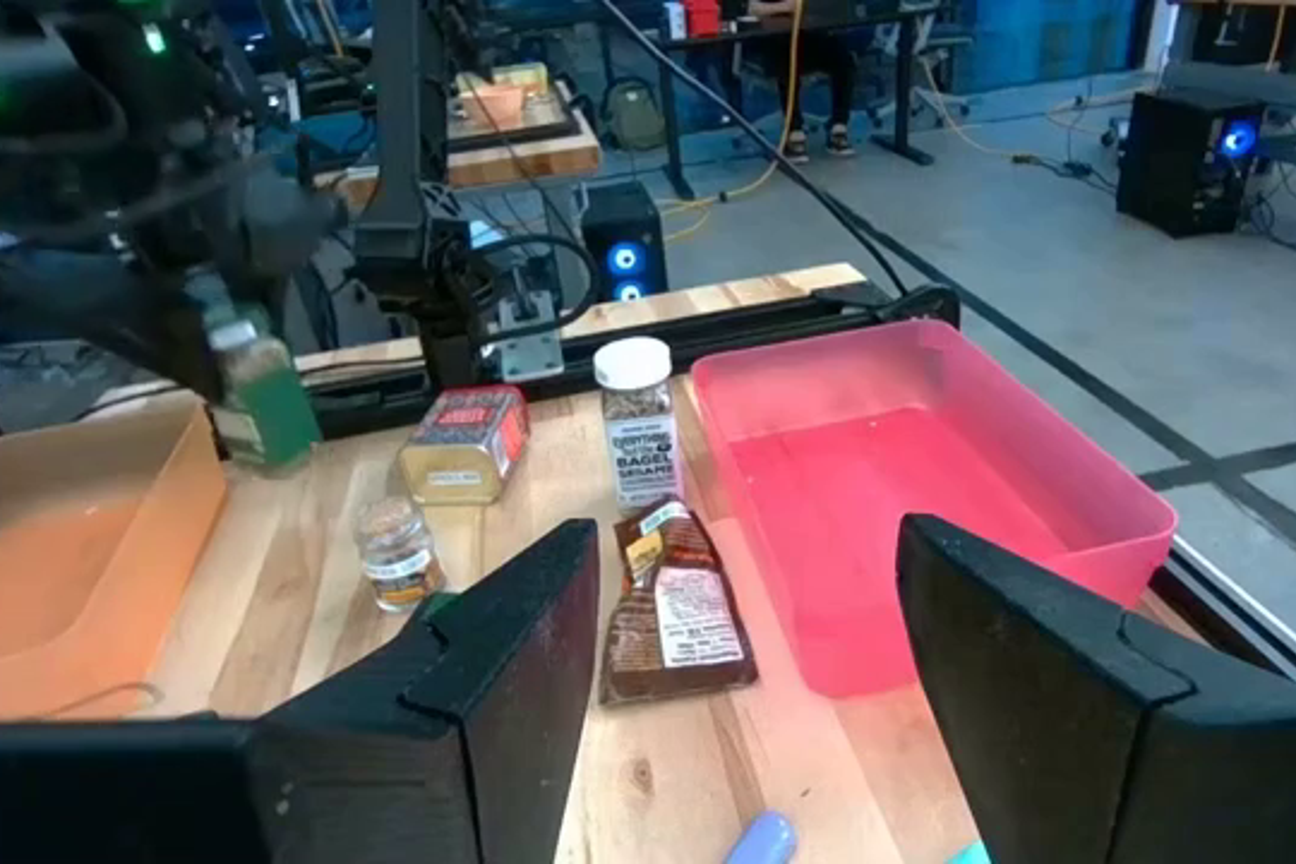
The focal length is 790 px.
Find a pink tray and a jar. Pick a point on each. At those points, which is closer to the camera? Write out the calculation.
Pink tray: pixel (872, 423), depth ≈ 59.6 cm
Jar: pixel (632, 361), depth ≈ 47.9 cm
Depths: 47.9 < 59.6
Closer to the camera: jar
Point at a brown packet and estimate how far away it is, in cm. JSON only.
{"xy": [675, 649], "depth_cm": 40.9}
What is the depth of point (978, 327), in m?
2.989
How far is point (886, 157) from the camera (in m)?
5.128
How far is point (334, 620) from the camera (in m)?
0.458
